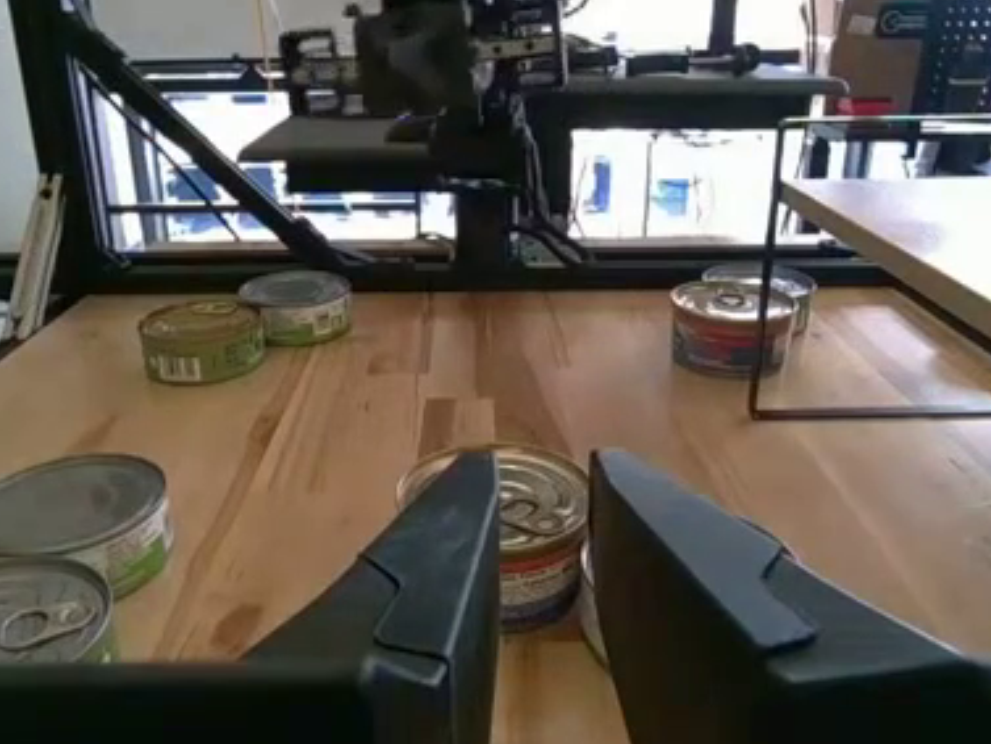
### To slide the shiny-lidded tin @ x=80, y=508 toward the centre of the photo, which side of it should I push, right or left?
left

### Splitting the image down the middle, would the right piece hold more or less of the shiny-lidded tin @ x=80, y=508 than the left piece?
less

